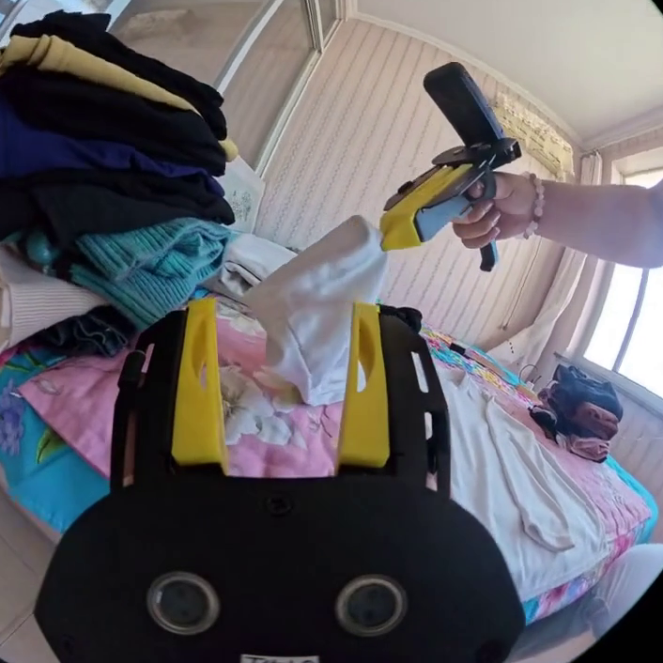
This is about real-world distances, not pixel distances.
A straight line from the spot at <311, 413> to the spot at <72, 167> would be 0.402 m long.
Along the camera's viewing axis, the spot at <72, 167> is 0.133 m out.
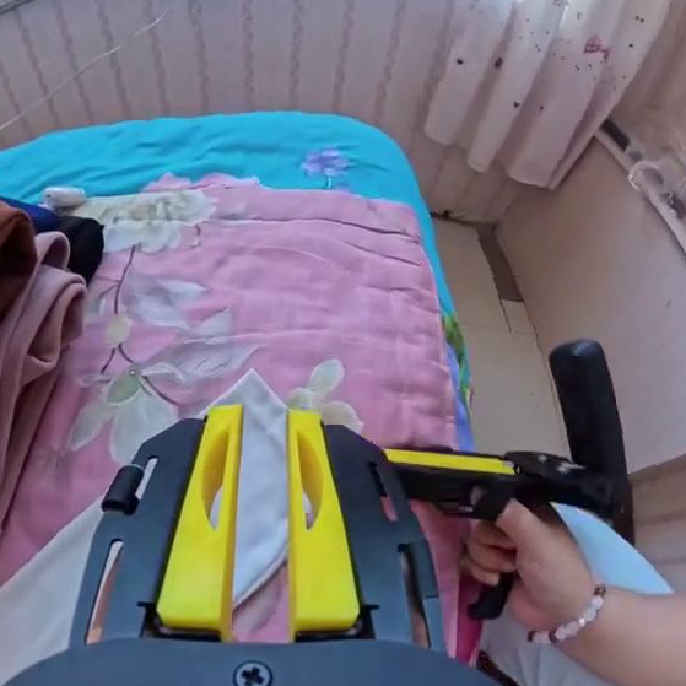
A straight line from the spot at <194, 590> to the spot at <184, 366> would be 0.260 m long.
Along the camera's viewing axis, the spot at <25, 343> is 0.197 m out.
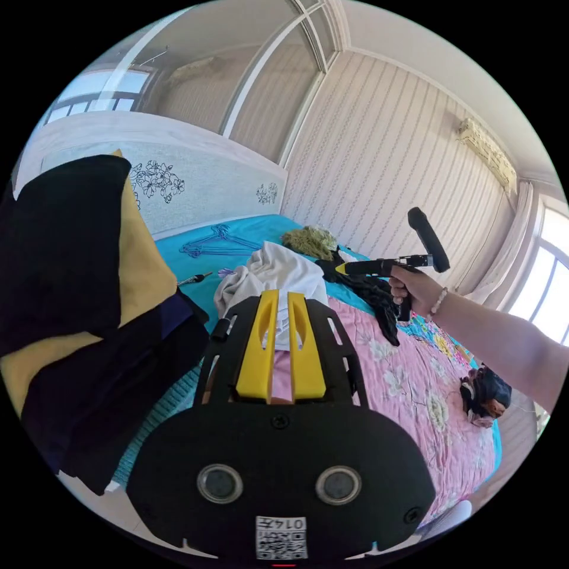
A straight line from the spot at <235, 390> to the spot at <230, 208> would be 1.090 m long.
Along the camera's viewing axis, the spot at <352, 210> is 1.576 m out.
